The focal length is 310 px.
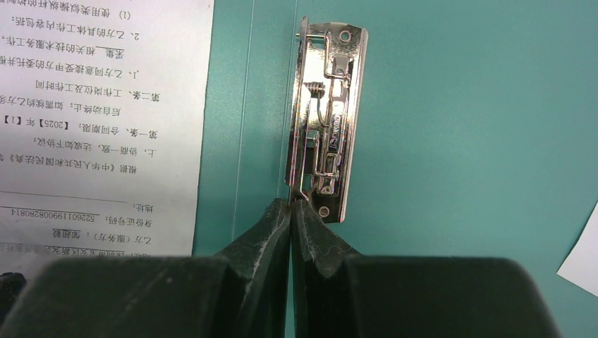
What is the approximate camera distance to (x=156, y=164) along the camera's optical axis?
145 millimetres

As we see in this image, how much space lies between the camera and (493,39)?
0.512 ft

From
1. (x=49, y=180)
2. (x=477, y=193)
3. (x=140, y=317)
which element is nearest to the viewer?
(x=140, y=317)

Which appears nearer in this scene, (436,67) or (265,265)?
(265,265)

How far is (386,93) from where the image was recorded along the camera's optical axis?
153 mm

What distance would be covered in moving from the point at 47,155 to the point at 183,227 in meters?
0.07

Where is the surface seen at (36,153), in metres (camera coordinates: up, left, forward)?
(0.007, 0.120, 0.139)

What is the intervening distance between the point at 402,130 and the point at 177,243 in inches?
4.95

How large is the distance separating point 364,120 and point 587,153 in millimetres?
128

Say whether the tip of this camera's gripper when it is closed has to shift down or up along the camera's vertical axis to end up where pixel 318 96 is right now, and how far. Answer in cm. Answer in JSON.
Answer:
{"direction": "up", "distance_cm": 5.2}

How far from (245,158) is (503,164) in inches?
5.40

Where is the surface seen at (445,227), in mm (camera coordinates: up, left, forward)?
(-31, -79, 163)

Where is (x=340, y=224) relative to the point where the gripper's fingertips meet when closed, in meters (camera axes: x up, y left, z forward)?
(-0.010, -0.025, 0.007)

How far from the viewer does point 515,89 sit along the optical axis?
160mm

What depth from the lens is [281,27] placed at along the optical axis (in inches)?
5.72

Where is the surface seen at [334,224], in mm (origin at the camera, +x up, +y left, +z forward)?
(-28, -19, 157)

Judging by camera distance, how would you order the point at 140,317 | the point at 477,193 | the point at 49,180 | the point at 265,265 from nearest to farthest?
the point at 140,317 → the point at 265,265 → the point at 49,180 → the point at 477,193

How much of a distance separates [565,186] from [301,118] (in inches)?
5.99

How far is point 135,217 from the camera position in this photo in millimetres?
147

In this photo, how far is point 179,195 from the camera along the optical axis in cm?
14.8

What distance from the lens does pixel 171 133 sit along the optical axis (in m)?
0.14

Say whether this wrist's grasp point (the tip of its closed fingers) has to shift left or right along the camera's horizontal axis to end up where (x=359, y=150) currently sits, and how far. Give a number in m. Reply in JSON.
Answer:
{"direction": "right", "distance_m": 0.035}

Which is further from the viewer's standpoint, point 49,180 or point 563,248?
point 563,248

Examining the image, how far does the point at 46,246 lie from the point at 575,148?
10.92 inches

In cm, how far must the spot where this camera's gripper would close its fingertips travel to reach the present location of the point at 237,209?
2.6

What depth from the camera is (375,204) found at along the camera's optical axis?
0.16m

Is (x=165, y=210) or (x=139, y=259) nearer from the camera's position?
(x=139, y=259)
